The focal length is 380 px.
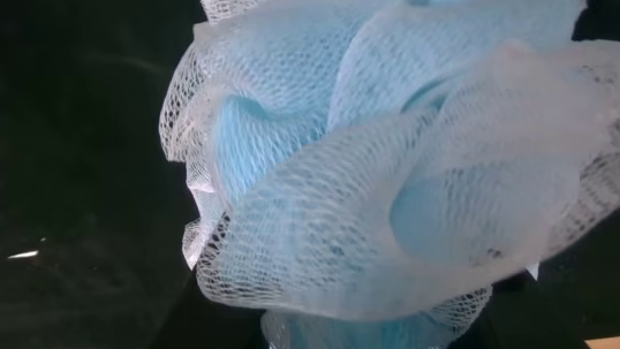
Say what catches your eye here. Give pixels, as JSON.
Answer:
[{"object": "pouf", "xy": [415, 175]}]

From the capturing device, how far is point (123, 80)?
0.431 ft

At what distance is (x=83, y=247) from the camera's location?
0.671 feet

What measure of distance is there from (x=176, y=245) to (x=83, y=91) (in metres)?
0.093

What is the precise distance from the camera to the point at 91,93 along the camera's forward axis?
5.36 inches

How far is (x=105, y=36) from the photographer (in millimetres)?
121

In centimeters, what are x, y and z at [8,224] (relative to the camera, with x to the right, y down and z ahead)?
(-15.5, 2.6, 19.3)

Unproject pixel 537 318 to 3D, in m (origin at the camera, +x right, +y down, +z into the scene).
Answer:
(0.050, 0.032, 0.079)

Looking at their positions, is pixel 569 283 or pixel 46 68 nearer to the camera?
pixel 46 68

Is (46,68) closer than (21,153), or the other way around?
(46,68)

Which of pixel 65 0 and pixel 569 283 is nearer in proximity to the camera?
pixel 65 0

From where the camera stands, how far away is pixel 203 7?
112 millimetres

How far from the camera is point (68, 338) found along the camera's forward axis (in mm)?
290

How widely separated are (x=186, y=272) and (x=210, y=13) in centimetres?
15.7

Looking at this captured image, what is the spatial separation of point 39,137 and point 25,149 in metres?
0.011

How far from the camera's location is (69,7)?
11.5 centimetres

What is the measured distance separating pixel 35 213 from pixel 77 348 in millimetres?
178

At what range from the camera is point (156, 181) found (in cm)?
16.5
